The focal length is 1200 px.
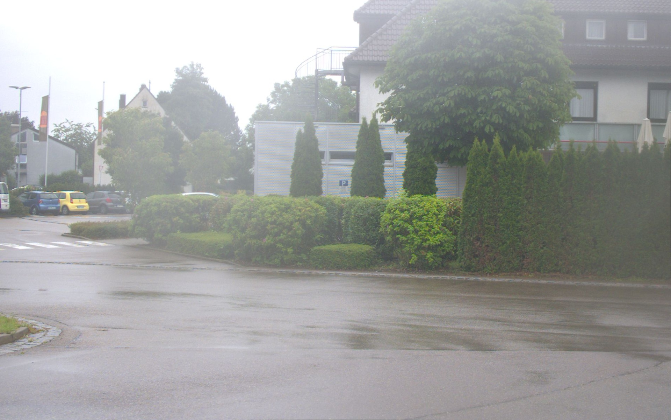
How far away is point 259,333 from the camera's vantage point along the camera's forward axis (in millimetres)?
13858

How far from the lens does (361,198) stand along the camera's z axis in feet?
116

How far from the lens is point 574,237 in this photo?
26.3 meters

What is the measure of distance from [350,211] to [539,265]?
29.5 ft

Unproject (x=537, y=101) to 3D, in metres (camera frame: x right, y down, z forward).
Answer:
(5.26, -2.65, 30.79)

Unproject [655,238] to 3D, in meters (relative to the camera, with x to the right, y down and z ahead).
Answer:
(6.91, 0.69, 25.68)

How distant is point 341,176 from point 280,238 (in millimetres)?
14400

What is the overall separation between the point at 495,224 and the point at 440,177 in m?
13.0

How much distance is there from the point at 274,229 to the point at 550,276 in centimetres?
680

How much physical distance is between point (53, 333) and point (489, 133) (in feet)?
62.3

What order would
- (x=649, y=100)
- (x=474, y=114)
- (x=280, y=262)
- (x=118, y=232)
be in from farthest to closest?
(x=649, y=100) → (x=118, y=232) → (x=474, y=114) → (x=280, y=262)

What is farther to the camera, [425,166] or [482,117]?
[425,166]

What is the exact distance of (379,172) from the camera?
40.0 m

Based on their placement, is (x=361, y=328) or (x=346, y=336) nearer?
(x=346, y=336)

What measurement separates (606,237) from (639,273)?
104 centimetres

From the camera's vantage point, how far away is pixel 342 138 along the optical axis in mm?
42765

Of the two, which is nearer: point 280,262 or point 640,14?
point 280,262

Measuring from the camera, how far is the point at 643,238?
84.5ft

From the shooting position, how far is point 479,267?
27.0 m

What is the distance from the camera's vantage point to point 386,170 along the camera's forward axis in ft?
131

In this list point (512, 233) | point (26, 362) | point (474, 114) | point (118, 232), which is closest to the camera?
point (26, 362)

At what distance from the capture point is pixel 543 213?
2655 centimetres

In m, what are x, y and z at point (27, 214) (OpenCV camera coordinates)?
(-17.66, 0.49, 69.04)
